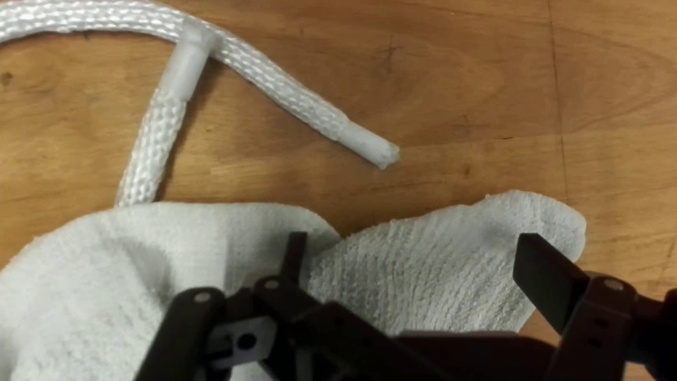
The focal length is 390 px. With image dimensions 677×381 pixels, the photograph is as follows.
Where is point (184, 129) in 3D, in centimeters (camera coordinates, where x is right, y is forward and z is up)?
(-6.9, 17.2, 2.8)

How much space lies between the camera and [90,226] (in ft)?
0.479

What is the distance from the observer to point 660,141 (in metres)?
0.195

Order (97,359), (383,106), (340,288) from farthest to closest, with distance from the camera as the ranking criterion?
(383,106) → (340,288) → (97,359)

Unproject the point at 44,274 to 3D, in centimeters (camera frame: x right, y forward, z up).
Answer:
(-10.4, 13.7, -2.9)

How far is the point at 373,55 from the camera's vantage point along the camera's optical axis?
0.591ft

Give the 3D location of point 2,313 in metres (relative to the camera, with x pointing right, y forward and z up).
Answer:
(-0.116, 0.134, -0.041)

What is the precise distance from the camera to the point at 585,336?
8.6cm

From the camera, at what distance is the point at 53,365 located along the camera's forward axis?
5.01 inches

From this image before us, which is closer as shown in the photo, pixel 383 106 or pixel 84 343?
pixel 84 343

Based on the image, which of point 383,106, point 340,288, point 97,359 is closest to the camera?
point 97,359

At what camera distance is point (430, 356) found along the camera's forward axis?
0.289ft

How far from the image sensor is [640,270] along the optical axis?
0.194 m

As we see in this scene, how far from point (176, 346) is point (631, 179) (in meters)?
0.215

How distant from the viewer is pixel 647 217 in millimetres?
195

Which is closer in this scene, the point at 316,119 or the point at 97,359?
the point at 97,359

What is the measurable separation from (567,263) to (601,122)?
10.1cm

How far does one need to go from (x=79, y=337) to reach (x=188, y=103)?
3.91 inches

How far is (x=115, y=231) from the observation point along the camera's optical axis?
148 mm

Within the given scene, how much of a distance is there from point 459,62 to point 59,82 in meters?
0.178

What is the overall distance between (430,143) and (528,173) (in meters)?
0.051

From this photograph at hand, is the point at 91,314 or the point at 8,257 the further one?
the point at 8,257

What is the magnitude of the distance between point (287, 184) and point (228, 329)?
0.080 metres
